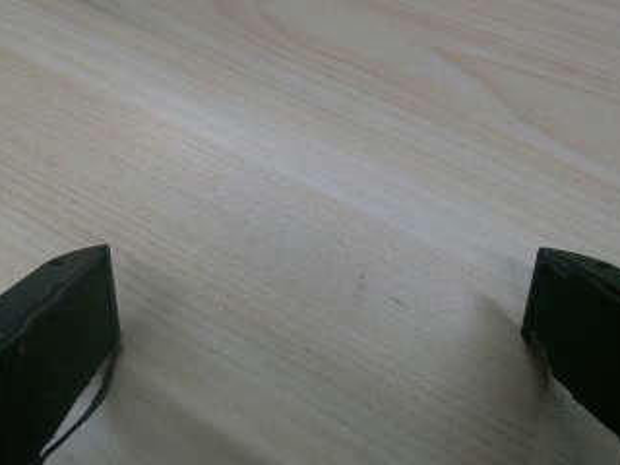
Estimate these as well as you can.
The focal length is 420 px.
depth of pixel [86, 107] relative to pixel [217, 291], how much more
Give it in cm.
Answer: Roughly 2.3 cm.
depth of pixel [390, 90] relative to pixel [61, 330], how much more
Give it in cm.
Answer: Roughly 7.2 cm.
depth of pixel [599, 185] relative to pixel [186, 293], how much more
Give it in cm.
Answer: Roughly 2.2 cm.
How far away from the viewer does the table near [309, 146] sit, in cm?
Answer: Roughly 12.3 cm.
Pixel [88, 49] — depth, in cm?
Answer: Roughly 13.6 cm.
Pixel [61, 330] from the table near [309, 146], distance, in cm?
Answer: Roughly 8.2 cm.
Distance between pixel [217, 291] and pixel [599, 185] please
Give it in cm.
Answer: Roughly 10.9 cm.
